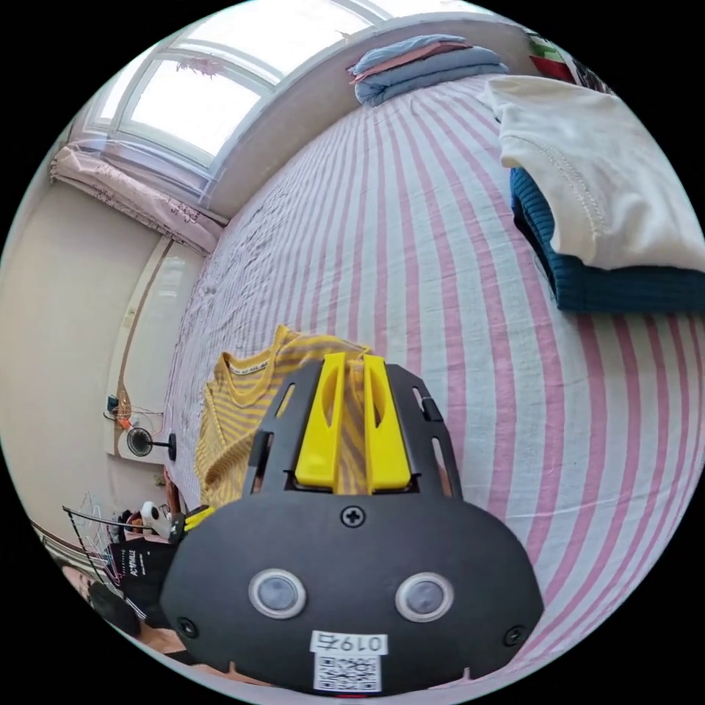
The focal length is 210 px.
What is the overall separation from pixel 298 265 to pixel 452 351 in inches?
13.82

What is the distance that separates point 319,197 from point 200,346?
0.904 m

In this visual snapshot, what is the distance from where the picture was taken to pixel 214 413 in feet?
1.611

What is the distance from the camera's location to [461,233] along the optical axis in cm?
19.2

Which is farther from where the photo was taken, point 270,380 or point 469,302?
point 270,380

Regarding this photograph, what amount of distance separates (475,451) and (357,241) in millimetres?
321

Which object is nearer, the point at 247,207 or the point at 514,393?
the point at 514,393

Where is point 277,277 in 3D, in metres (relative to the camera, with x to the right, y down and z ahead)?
(-0.181, -0.187, 0.440)

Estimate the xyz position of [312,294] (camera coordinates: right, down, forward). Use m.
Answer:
(-0.073, -0.108, 0.335)

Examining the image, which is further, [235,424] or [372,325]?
[235,424]

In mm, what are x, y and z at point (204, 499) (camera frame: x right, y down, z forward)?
(-547, 511, 515)

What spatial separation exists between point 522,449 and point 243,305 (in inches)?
27.00

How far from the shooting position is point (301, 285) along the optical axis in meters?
0.365

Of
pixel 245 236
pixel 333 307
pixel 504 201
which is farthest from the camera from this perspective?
pixel 245 236

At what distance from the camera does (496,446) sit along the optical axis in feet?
0.442

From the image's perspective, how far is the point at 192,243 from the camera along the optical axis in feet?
4.831

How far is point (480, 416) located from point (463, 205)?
24.4 cm

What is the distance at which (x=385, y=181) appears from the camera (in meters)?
0.295

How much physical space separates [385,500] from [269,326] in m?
0.415

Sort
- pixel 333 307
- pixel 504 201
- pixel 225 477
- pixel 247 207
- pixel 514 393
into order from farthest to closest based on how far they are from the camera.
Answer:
pixel 247 207
pixel 225 477
pixel 333 307
pixel 504 201
pixel 514 393

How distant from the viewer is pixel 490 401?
0.147 meters

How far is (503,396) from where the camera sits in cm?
14.1

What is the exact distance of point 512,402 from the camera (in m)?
0.135
